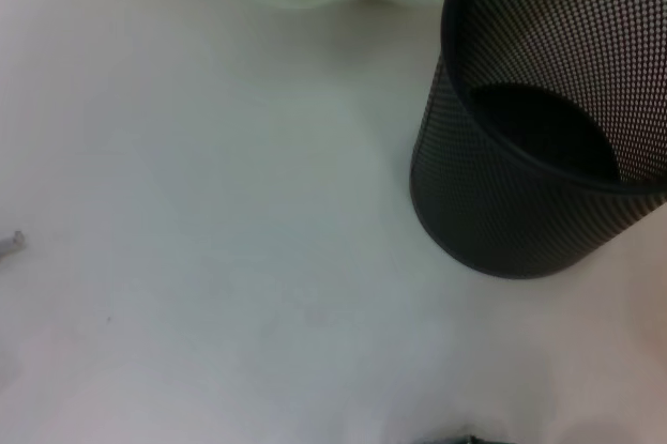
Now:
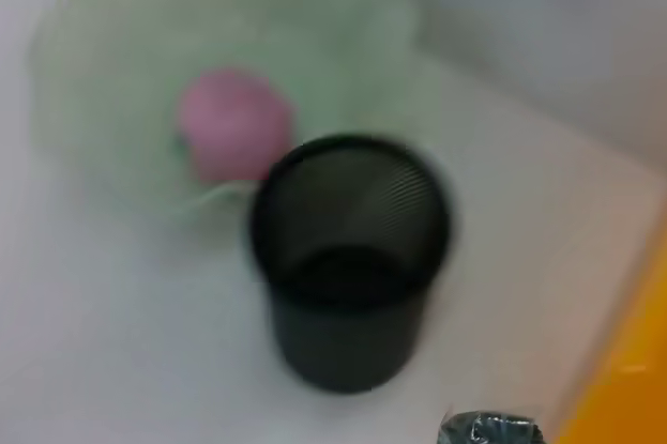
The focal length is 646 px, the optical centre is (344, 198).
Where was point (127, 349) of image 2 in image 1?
[200, 199]
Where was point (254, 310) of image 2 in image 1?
[361, 171]
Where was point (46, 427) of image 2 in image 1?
[95, 283]
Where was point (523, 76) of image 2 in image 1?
out of view
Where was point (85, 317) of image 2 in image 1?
[147, 152]
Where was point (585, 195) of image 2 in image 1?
out of view
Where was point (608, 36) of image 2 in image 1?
out of view
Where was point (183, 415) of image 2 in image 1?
[267, 290]
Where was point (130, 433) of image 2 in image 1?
[199, 303]
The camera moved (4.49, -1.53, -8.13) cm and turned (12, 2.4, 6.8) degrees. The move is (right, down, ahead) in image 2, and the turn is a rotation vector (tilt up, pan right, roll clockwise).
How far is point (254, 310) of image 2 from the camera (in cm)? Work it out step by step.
Same point in image 1: (361, 171)
Lens distortion: small
Without the rotation = (361, 171) rotated by (-12, -2.4, -6.8) degrees = (339, 307)
Shift in x = 339 - 254 = 85 px
Pixels from centre = 339 - 344 = -5 px
Depth = (focal length * move right - pixels from centre * move ahead) / shift = (646 * 4.49 - (-5) * (-8.13)) / 85 = (2900.54 - 40.65) / 85 = 2859.89 / 85 = 33.6 cm
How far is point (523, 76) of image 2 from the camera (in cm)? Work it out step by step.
Same point in image 1: out of view, so can't triangulate
Estimated depth ≈ 39.9 cm
